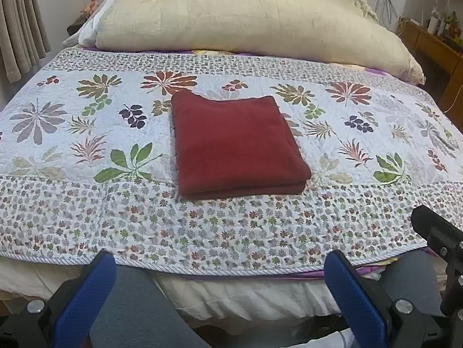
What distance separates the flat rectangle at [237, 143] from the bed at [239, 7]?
About 665 millimeters
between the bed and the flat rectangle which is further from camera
The bed
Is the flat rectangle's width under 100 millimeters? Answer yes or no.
No
